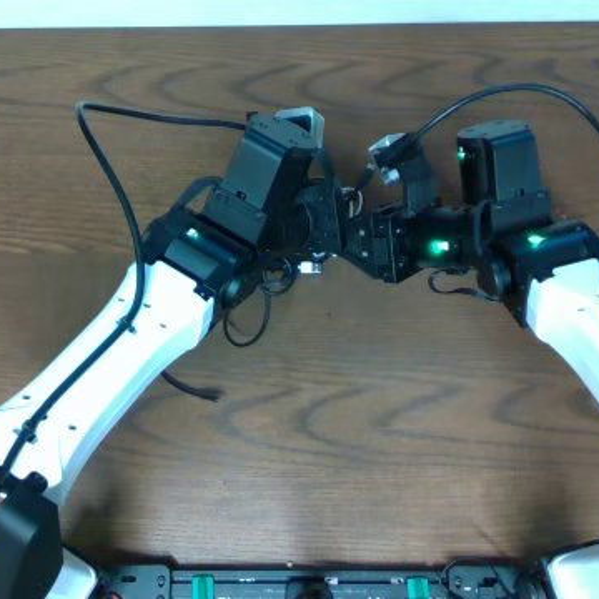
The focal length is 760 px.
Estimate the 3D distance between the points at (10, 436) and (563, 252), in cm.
41.1
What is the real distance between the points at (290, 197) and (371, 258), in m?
0.166
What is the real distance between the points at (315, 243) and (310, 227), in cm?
2.6
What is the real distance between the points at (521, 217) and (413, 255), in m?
0.112
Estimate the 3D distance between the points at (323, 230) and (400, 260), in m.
0.079
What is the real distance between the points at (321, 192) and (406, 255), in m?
0.105
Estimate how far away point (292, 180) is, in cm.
57.8
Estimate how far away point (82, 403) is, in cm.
45.6
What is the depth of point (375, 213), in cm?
70.8
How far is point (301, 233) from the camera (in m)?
0.656
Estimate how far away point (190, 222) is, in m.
0.554
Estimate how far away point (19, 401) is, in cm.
45.0
